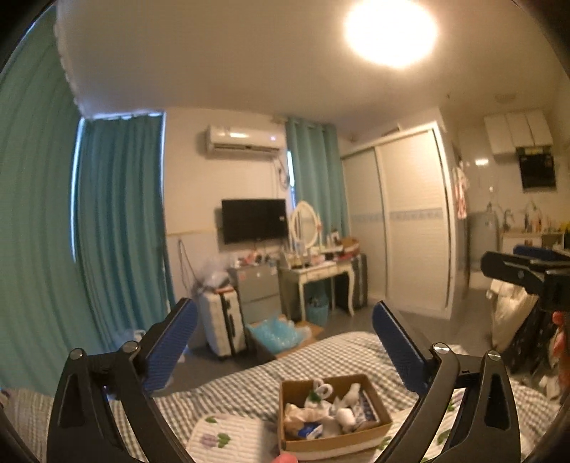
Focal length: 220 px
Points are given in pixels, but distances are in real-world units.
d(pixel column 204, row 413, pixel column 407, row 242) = 2.40 metres.
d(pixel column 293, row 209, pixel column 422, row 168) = 1.52 metres.
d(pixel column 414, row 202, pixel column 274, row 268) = 1.63 metres.
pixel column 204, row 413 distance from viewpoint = 0.40 metres.
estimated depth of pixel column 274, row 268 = 2.00 metres.
